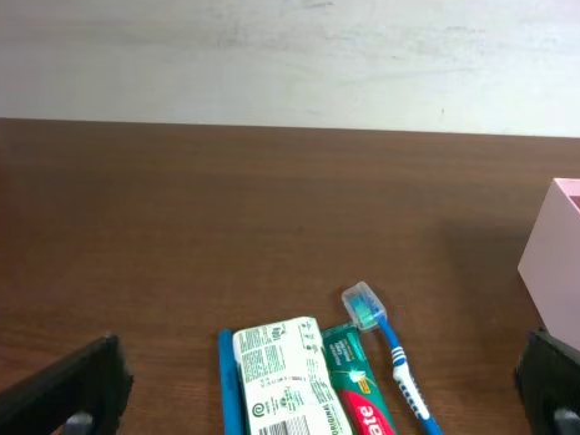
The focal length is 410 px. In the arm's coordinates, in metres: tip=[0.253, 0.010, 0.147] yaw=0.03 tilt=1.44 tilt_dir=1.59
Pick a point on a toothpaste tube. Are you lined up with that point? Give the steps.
Toothpaste tube: at (352, 377)
Going straight down, the gripper lands: below the image
Error right in the image ≈ 0.020 m
Error up in the image ≈ 0.091 m
Image right, in the arm's axes = (cos(yaw), sin(yaw)) = (cos(0.03), sin(0.03)) = (1.000, 0.030)
Image up, in the arm's axes = (-sin(yaw), cos(yaw)) = (-0.030, 1.000)
Move = error right * image right + error up * image up = 0.020 * (1.000, 0.030) + 0.091 * (-0.030, 1.000) = (0.017, 0.092) m
Goal = tip + move = (0.253, 0.010) + (0.017, 0.092) = (0.270, 0.102) m
Distance to move = sqrt(0.017^2 + 0.092^2) = 0.094 m
Lined up (within 0.02 m)? 0.094 >= 0.02, so no
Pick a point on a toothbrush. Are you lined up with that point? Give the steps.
Toothbrush: at (363, 304)
Going straight down, the gripper lands: below the image
Error right in the image ≈ 0.032 m
Error up in the image ≈ 0.155 m
Image right, in the arm's axes = (cos(yaw), sin(yaw)) = (cos(0.03), sin(0.03)) = (1.000, 0.030)
Image up, in the arm's axes = (-sin(yaw), cos(yaw)) = (-0.030, 1.000)
Move = error right * image right + error up * image up = 0.032 * (1.000, 0.030) + 0.155 * (-0.030, 1.000) = (0.027, 0.156) m
Goal = tip + move = (0.253, 0.010) + (0.027, 0.156) = (0.280, 0.166) m
Distance to move = sqrt(0.027^2 + 0.156^2) = 0.158 m
Lined up (within 0.02 m)? 0.158 >= 0.02, so no
